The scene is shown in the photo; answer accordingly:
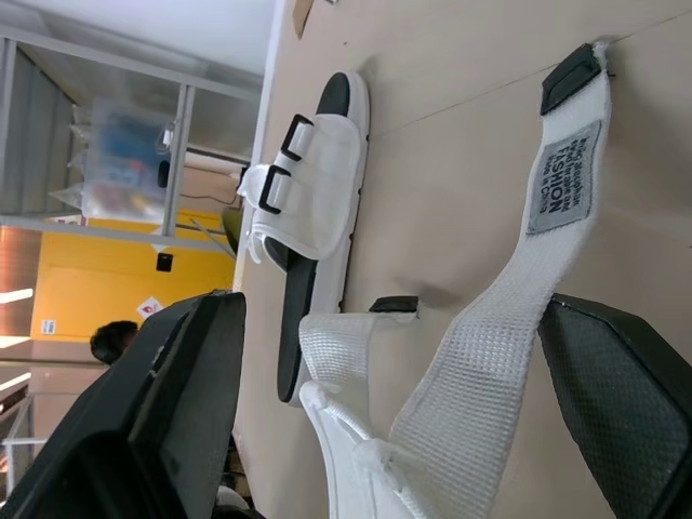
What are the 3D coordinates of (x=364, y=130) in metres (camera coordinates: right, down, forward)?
(0.013, -0.097, 0.309)

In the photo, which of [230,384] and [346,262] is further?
[346,262]

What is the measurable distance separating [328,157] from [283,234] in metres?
0.07

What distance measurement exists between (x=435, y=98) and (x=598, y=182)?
0.14 meters

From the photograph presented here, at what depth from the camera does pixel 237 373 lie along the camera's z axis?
0.309 ft

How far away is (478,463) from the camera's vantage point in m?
0.08

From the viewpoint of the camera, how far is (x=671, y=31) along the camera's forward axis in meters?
0.12

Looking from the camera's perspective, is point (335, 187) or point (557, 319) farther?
point (335, 187)

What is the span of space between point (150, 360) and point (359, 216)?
0.838 ft

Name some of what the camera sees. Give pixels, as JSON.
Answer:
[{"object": "storage bin", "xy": [125, 152]}]

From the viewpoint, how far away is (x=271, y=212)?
288 mm

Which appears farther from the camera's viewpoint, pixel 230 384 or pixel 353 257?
pixel 353 257

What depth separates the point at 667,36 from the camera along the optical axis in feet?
0.38

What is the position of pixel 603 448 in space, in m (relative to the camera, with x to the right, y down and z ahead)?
(0.045, 0.032, 0.073)

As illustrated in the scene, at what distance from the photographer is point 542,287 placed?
0.10 m

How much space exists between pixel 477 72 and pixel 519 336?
14.9 centimetres

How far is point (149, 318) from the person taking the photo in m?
0.07

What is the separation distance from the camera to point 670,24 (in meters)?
0.12
